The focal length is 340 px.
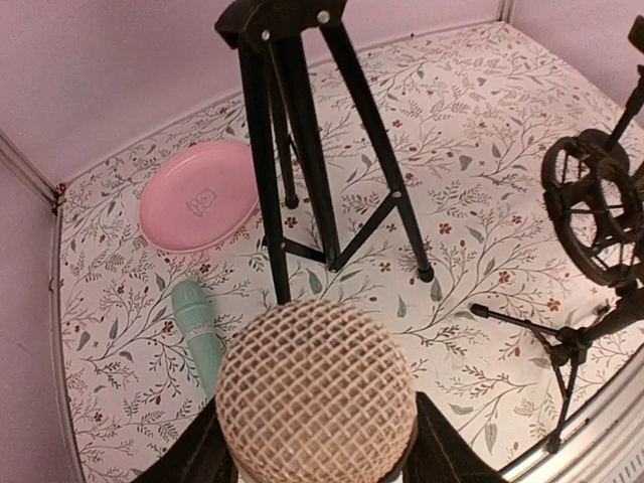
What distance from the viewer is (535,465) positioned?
0.834 feet

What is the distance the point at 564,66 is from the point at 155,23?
827mm

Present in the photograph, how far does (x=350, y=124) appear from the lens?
52.6 centimetres

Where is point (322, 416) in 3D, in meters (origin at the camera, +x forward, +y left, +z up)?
(0.062, -0.001, -0.035)

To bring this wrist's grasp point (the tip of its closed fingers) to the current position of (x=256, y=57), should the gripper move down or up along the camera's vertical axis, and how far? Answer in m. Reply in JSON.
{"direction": "up", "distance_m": 0.139}

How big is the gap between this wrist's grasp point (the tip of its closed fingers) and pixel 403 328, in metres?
0.283

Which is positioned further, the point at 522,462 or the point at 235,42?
the point at 522,462

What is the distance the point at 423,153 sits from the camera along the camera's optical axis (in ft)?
1.565

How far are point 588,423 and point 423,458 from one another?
0.366 metres

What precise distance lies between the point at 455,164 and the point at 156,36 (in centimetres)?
53.0

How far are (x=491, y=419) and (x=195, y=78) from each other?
0.696m

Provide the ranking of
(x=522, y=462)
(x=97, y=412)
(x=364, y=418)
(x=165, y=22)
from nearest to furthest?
1. (x=364, y=418)
2. (x=522, y=462)
3. (x=97, y=412)
4. (x=165, y=22)

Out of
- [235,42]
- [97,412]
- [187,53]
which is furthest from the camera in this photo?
[187,53]

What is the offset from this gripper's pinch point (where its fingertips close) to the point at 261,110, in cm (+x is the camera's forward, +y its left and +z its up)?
(7.9, 3.1, 11.9)

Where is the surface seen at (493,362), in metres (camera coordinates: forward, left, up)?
(0.321, -0.189, -0.136)

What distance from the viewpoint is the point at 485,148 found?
46.8 cm

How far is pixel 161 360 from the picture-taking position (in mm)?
372

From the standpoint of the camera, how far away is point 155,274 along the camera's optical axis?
1.431 feet

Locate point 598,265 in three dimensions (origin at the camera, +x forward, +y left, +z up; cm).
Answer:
(14.4, -15.2, -1.5)

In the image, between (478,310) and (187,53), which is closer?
(478,310)

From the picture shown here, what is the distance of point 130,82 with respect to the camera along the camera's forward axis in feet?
1.683

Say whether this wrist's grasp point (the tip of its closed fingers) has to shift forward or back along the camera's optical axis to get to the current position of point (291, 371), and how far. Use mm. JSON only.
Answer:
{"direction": "back", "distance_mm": 26}

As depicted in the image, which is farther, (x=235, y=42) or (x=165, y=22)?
(x=165, y=22)

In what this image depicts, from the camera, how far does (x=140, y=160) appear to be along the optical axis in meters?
0.562

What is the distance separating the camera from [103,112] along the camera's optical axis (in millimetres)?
529

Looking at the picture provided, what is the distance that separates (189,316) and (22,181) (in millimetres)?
519

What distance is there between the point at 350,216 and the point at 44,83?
57.5 cm
